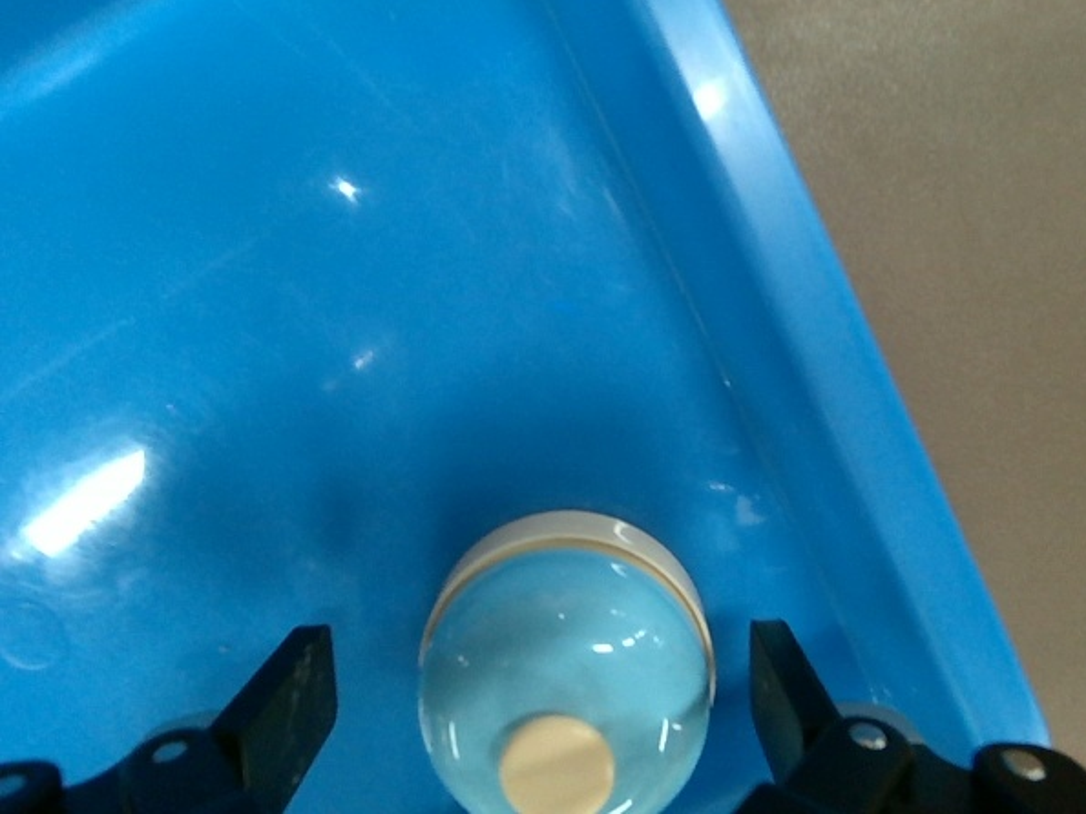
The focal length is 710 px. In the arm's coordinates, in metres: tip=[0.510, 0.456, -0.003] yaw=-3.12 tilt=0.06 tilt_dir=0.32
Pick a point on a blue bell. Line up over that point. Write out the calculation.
Blue bell: pixel (566, 670)
Going straight down, the gripper lands at: (542, 635)
Error right in the image ≈ 0.009 m
Error up in the image ≈ 0.013 m (measured parallel to the ground, though from here the point appears below the landing spot)
Image right, in the arm's axes = (cos(yaw), sin(yaw)) = (cos(-3.12), sin(-3.12)) = (-1.000, -0.022)
Image up, in the arm's axes = (-sin(yaw), cos(yaw)) = (0.022, -1.000)
Move = error right × image right + error up × image up = 0.009 × (-1.000, -0.022) + 0.013 × (0.022, -1.000) = (-0.009, -0.013) m
Goal = tip + move = (0.510, 0.456) + (-0.009, -0.013) = (0.501, 0.443) m
Distance to move = √((-0.009)² + (-0.013)²) = 0.016 m
Lined up already (within 0.02 m)? 0.016 < 0.02, so yes
